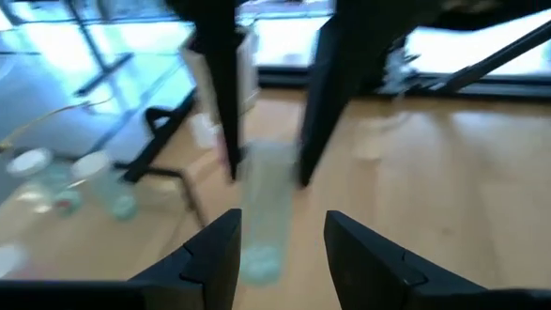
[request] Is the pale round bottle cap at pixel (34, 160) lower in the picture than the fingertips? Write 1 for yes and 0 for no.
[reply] 0
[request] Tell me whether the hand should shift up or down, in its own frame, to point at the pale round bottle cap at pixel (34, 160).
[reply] down
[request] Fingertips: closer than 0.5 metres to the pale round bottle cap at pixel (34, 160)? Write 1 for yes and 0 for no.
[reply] 1
